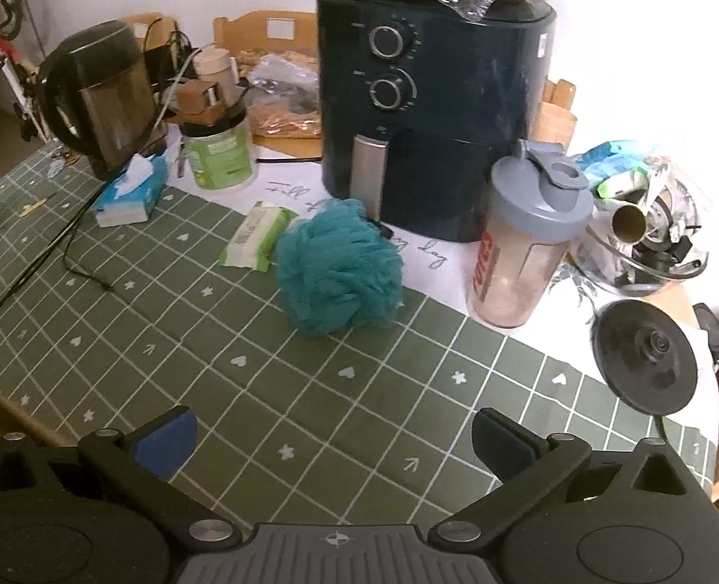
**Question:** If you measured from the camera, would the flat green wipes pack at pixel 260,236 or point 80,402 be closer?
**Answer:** Checking the flat green wipes pack at pixel 260,236 against point 80,402, the one with less depth is point 80,402.

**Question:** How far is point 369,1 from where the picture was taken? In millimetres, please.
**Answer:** From the viewpoint of this photo, point 369,1 is 326 mm away.

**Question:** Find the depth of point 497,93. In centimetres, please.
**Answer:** Point 497,93 lies at roughly 35.6 cm from the camera.

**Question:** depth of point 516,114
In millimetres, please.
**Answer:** From the viewpoint of this photo, point 516,114 is 381 mm away.

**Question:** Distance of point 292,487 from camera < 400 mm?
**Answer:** Yes.

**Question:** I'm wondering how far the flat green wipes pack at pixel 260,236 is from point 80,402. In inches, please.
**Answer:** The real-world distance between point 80,402 and the flat green wipes pack at pixel 260,236 is approximately 11.2 in.

